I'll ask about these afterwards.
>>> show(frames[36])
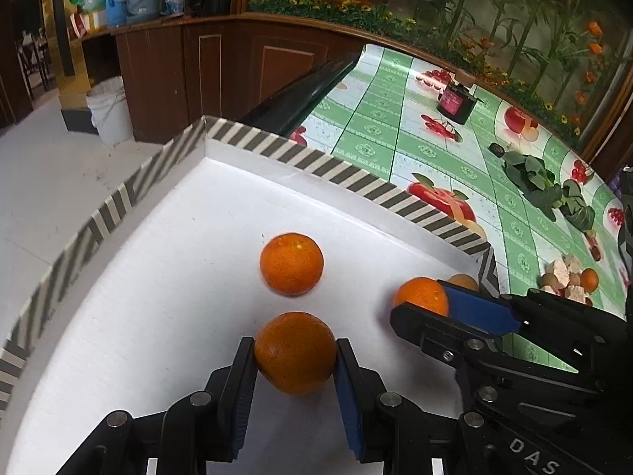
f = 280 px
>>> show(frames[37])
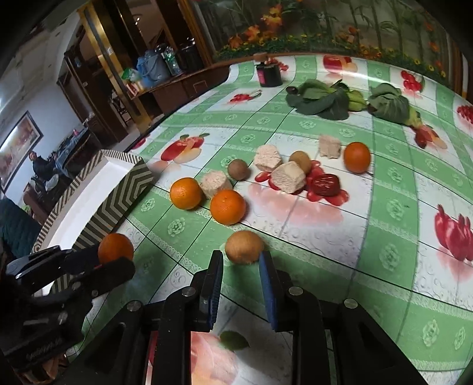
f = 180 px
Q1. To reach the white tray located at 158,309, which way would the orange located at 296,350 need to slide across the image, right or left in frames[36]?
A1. Left

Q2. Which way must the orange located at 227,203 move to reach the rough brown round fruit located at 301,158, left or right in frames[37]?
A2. Right

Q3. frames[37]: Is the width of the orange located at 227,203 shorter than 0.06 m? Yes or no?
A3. Yes

